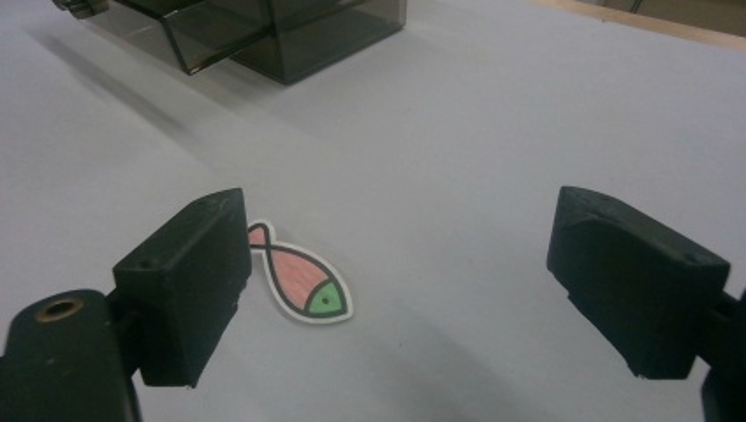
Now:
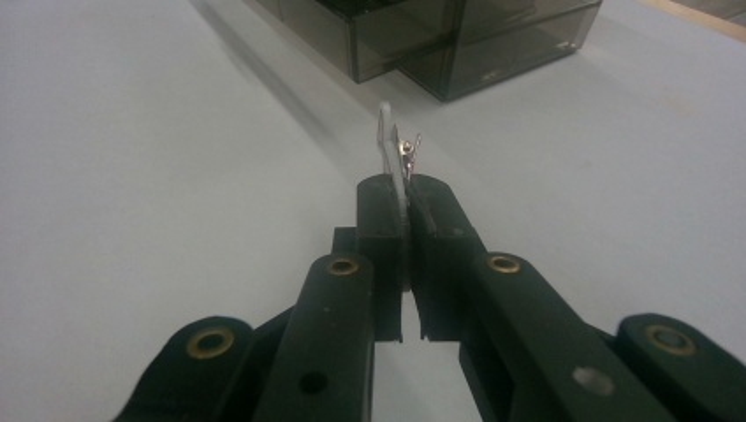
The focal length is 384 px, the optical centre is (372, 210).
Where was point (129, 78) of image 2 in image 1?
out of view
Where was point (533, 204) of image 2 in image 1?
[365, 149]
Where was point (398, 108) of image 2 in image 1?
[247, 96]
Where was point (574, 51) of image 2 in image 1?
[401, 27]
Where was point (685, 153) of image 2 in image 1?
[488, 89]
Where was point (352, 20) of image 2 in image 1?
[163, 18]
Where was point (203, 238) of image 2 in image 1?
[62, 234]
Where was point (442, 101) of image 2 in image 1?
[285, 83]
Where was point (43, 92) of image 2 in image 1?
out of view
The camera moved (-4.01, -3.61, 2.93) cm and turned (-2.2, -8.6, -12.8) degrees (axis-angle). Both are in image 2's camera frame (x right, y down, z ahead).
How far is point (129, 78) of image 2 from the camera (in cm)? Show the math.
Same point in image 1: out of view, so can't triangulate
Depth ~ 23.7 cm
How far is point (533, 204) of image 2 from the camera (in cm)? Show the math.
Same point in image 1: (365, 149)
Lens distortion: small
With the camera's turn undone = (365, 149) rotated by (2.2, 8.6, 12.8) degrees = (438, 140)
Shift in x = 438 - 533 = -95 px
Pixels from centre = 438 - 372 = 66 px
Depth = (focal length * move right - pixels from centre * move ahead) / shift = (384 * (-4.01) - 66 * 2.93) / (-95) = (-1539.84 - 193.38) / (-95) = -1733.22 / (-95) = 18.2 cm
